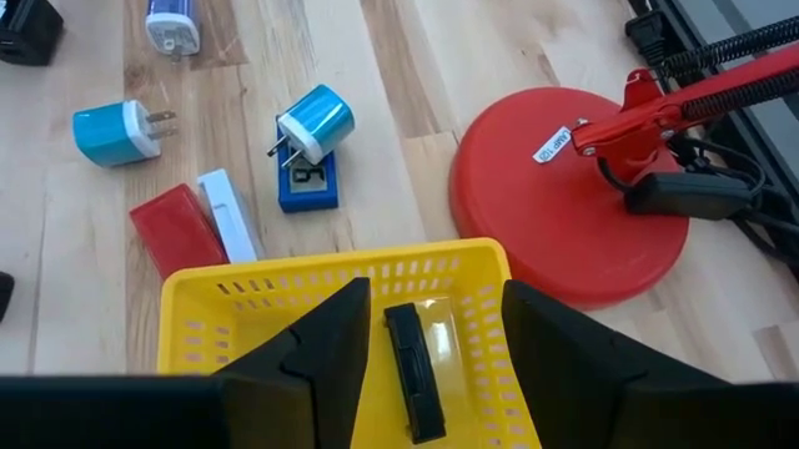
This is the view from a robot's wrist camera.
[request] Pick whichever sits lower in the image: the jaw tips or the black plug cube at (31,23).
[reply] the jaw tips
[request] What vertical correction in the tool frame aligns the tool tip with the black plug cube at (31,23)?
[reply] 87 millimetres up
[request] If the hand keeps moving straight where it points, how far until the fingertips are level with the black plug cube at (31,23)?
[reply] 192 millimetres
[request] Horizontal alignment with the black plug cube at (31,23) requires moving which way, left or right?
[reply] left
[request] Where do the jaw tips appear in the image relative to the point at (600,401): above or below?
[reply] above
